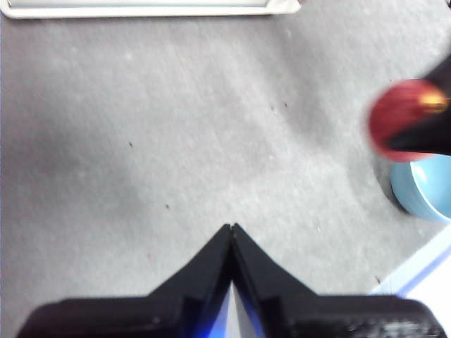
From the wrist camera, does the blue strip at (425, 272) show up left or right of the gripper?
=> The answer is right.
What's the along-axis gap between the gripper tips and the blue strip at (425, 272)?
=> Roughly 25.4 centimetres.
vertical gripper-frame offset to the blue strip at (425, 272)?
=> It's 21.3 centimetres down.
